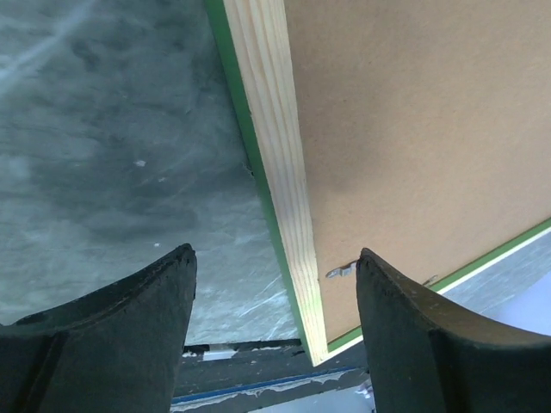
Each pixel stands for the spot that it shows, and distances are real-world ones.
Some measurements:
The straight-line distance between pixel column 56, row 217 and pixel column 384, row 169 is 13.5 cm.
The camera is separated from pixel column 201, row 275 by 18.8 cm.
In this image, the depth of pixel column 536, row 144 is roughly 22.4 cm.
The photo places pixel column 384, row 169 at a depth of 17.3 cm.
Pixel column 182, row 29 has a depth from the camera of 10.4 cm.
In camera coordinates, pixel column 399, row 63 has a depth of 13.3 cm.
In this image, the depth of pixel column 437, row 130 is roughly 17.0 cm.
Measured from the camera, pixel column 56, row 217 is 12.9 cm away.
